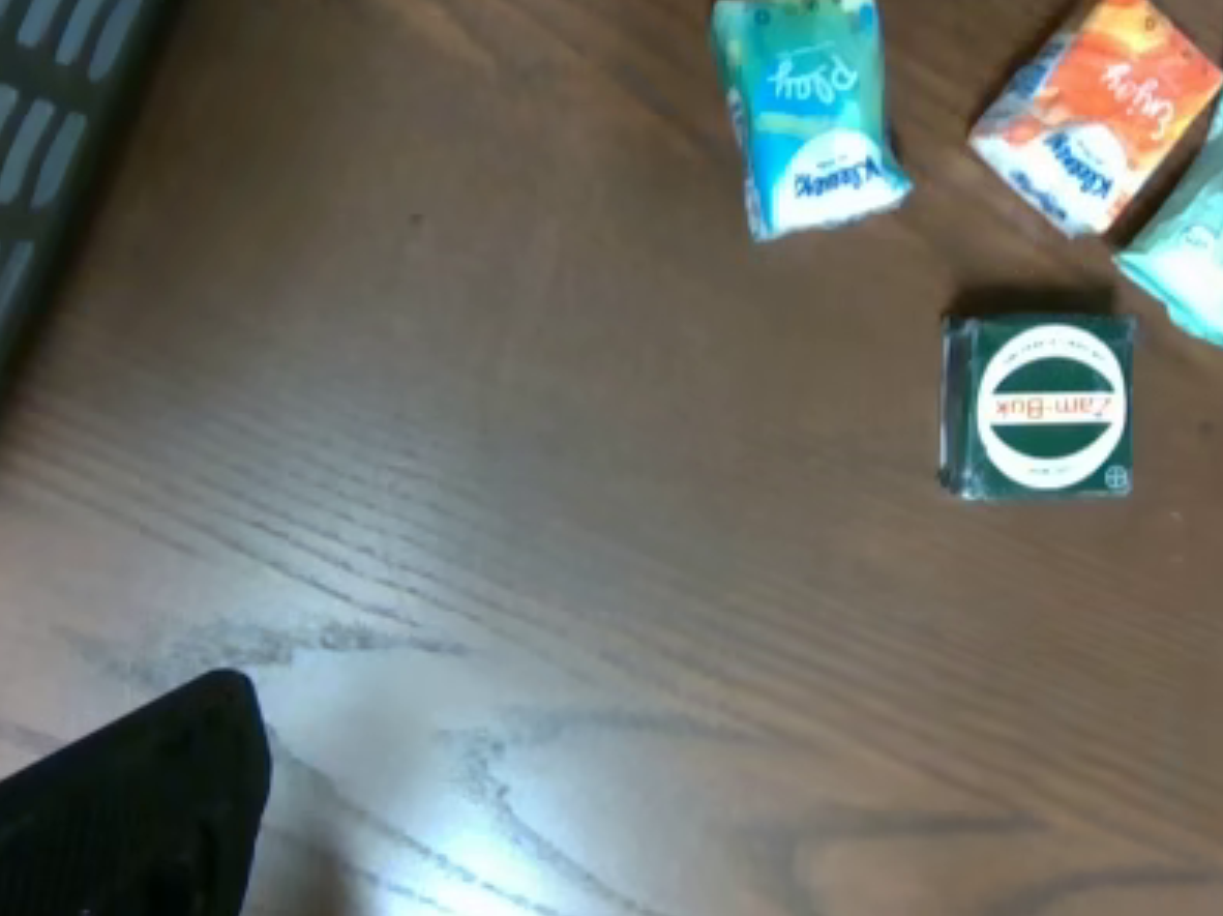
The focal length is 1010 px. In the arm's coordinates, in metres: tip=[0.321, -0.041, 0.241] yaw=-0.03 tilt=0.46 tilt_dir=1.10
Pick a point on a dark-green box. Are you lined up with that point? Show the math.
Dark-green box: pixel (1035, 364)
Going straight down, the gripper lands at: (586, 445)
Gap right in the image ≈ 0.148 m
Gap up in the image ≈ 0.029 m
Image right, in the arm's axes = (cos(yaw), sin(yaw)) = (cos(-0.03), sin(-0.03)) = (1.000, -0.030)
Image up, in the arm's axes = (-sin(yaw), cos(yaw)) = (0.030, 1.000)
Move = gap right × image right + gap up × image up = 0.148 × (1.000, -0.030) + 0.029 × (0.030, 1.000) = (0.149, 0.025) m
Goal = tip + move = (0.321, -0.041) + (0.149, 0.025) = (0.470, -0.016) m
Length of the move = √(0.149² + 0.025²) = 0.151 m
Lined up (within 0.02 m)? 0.151 ≥ 0.02, so no
